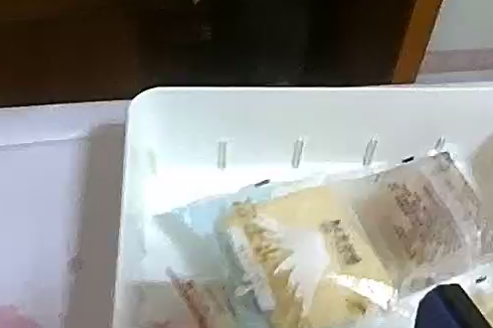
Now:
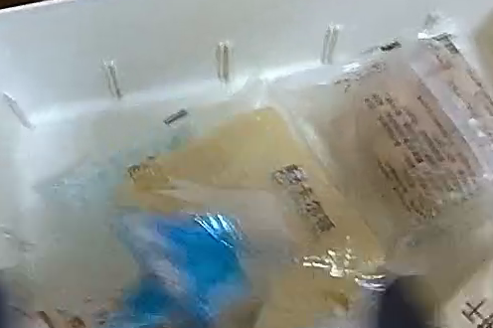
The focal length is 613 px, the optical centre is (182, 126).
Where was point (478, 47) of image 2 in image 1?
[472, 166]
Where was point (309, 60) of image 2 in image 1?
[354, 161]
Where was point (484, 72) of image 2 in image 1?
[474, 180]
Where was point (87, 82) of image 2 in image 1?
[206, 150]
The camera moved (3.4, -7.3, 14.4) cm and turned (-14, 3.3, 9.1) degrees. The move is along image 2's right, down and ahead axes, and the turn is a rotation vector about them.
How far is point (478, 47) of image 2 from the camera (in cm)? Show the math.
Same point in image 1: (472, 166)
Lens distortion: too large to triangulate
Estimated depth ≈ 33.8 cm
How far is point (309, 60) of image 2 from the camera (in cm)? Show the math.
Same point in image 1: (354, 161)
Lens distortion: small
Corrected for the turn = (354, 161) rotated by (14, -3.3, -9.1) degrees = (311, -14)
Disparity in y = -14 − 60 = -74 px
Pixels from centre = -14 − 126 = -140 px
Depth = (focal length × move down − pixels from centre × move ahead) ÷ disparity = (613 × (-7.3) − (-140) × 14.4) ÷ (-74) = (-4474.9 − (-2016)) ÷ (-74) = -2458.9 ÷ (-74) = 33.2 cm
